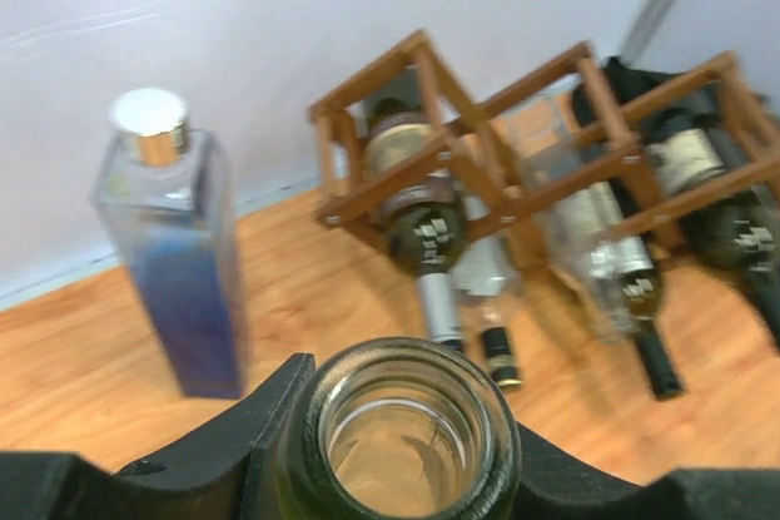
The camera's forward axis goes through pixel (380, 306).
In centimeters, what is the displacement from the camera's optical center to the wine bottle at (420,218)? Use the axes x right, y down, z forward.
(3.1, -6.9, 42.6)
